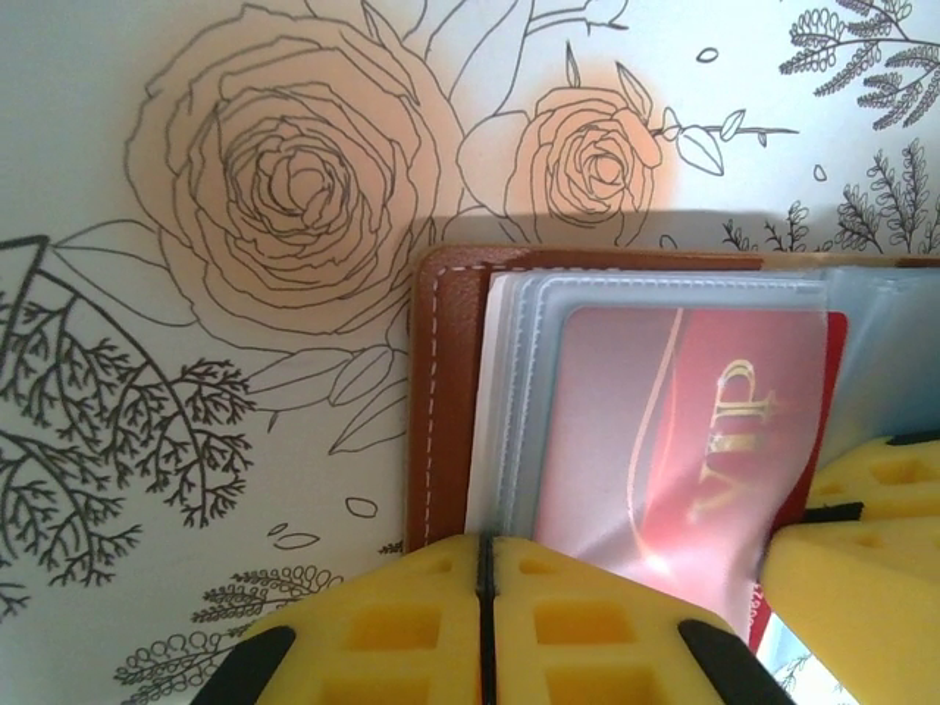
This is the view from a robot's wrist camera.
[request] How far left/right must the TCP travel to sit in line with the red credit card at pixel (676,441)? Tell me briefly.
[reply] Around 31 millimeters right.
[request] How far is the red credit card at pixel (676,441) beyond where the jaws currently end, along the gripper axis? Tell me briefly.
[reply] Approximately 8 millimeters.
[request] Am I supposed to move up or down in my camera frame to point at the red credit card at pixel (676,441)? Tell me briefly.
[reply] Up from the camera's view.
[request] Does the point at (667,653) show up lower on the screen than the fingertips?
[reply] Yes.
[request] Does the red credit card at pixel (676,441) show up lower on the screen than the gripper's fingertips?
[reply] No.
